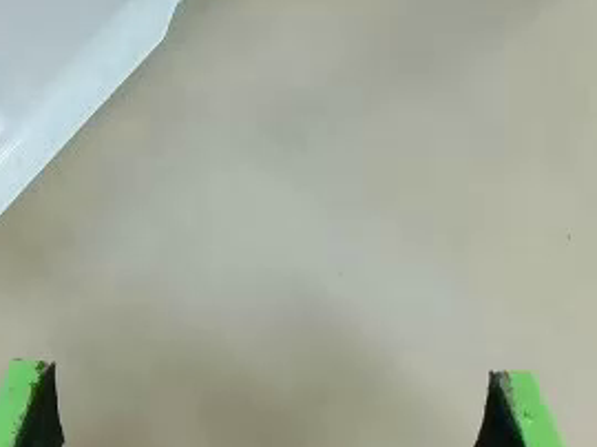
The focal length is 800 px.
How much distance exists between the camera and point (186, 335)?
0.830 feet

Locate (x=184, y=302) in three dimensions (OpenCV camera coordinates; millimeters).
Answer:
(-36, 25, 254)

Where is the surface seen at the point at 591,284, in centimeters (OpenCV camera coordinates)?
(11.0, 2.4, 28.6)

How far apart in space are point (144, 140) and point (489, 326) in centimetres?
13.5

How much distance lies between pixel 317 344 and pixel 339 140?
2.68 inches

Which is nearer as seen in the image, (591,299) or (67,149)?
(67,149)

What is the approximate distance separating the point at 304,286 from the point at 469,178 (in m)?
0.070

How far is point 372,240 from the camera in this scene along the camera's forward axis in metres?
0.268

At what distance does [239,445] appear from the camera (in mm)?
255

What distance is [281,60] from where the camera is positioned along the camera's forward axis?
26.4cm

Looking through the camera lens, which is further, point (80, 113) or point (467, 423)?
point (467, 423)

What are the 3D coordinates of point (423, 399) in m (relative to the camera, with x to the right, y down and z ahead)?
(0.043, 0.061, 0.269)

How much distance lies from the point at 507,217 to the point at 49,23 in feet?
0.564

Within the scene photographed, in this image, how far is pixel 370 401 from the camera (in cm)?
26.5

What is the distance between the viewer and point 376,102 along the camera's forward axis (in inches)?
10.66

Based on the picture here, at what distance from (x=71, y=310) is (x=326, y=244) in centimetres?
8.5

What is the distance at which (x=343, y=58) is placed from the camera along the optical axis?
0.269 metres

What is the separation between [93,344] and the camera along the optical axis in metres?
0.247

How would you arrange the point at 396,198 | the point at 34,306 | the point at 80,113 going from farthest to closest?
the point at 396,198 > the point at 34,306 > the point at 80,113

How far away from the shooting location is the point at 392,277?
26.9 cm

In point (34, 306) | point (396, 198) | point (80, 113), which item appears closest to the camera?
point (80, 113)

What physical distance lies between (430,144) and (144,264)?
0.346 ft

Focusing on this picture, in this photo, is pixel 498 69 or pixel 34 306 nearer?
pixel 34 306
